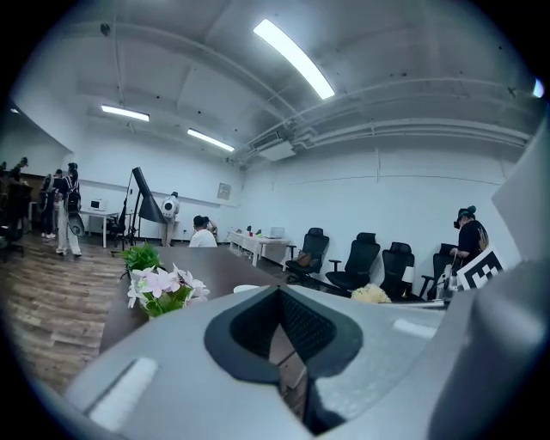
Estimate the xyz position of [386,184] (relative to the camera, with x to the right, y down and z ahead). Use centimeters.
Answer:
(173.7, -58.9, 165.6)

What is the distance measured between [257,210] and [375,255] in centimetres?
306.3

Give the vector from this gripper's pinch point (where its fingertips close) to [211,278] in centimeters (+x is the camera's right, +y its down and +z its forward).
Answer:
(-34.4, 24.2, 49.9)

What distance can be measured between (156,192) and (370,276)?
5.176 meters

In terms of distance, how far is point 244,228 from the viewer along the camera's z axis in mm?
4086

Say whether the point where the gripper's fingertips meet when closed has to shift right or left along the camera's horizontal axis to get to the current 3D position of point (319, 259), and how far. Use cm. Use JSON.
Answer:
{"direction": "right", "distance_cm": 67.3}

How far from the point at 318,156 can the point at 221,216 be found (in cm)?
346.9

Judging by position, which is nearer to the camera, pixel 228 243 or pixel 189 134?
pixel 189 134

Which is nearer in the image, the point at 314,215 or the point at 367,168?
the point at 367,168

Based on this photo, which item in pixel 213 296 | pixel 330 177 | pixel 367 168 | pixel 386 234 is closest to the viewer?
pixel 213 296

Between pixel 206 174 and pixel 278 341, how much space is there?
449.3 centimetres

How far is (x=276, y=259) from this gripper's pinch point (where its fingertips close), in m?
3.080

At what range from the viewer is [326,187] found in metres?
2.386

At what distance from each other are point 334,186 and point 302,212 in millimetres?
835

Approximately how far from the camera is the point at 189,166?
332.7cm

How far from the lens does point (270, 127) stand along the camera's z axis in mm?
2680

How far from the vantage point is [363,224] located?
1.866m

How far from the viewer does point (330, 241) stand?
2229 mm

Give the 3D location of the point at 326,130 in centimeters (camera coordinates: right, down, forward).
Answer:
(104.3, -191.5, 230.0)

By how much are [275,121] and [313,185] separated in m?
1.659

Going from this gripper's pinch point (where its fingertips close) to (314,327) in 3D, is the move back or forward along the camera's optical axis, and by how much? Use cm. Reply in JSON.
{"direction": "back", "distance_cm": 3.9}

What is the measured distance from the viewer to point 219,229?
420.8cm

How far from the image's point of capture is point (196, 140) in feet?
10.079

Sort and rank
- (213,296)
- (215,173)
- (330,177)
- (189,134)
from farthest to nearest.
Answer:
(215,173), (189,134), (330,177), (213,296)

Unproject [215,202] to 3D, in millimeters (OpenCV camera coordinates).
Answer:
(-2009, -632, 4038)

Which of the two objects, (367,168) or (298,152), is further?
(298,152)

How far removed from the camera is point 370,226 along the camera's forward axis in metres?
1.787
